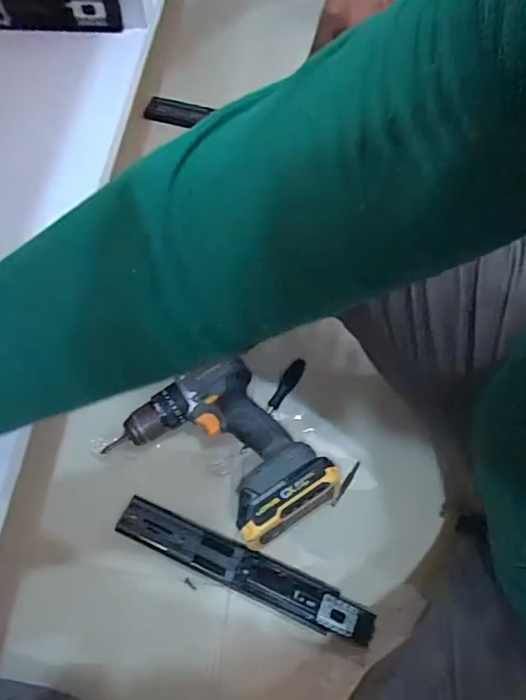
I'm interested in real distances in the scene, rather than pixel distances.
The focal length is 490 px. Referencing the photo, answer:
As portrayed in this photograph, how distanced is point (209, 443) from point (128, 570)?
0.170 m

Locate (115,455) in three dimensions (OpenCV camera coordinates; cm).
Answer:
(-17.7, 12.8, 56.5)

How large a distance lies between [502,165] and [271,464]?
0.350m

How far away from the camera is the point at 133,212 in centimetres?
24.5

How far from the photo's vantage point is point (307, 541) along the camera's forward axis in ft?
1.758

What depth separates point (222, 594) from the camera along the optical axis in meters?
0.501

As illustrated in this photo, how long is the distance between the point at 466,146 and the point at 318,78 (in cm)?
7.0

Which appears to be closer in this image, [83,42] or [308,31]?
[83,42]

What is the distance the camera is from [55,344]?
278 mm

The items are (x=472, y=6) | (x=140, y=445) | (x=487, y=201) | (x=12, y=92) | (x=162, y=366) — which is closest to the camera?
(x=472, y=6)

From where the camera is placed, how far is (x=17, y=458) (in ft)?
1.137

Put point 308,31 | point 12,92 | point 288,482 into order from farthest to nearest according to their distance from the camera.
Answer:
1. point 308,31
2. point 12,92
3. point 288,482

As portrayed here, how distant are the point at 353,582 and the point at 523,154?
17.46 inches

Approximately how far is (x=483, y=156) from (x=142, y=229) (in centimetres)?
15.9

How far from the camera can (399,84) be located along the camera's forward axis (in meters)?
0.207

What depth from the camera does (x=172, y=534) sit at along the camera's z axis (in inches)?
20.70

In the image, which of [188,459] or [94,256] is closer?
[94,256]

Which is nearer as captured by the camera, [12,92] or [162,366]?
[162,366]

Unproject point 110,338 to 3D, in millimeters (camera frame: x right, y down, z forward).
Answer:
(-88, -6, 278)

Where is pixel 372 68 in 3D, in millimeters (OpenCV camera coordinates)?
(41, -107, 204)

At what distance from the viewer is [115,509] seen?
546mm

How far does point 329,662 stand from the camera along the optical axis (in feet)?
1.565

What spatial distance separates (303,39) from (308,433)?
93.3 centimetres
